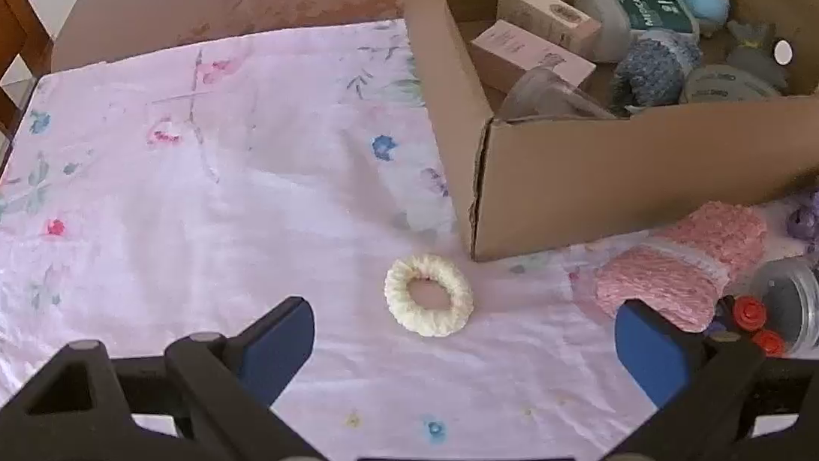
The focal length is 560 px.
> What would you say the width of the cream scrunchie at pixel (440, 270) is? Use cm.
About 4.2 cm.
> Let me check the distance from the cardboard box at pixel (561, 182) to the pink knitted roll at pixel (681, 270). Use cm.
They're about 7.0 cm apart.
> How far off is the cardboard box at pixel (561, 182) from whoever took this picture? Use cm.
Roughly 25.3 cm.
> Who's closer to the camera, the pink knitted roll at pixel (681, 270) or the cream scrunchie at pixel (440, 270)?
The pink knitted roll, I think.
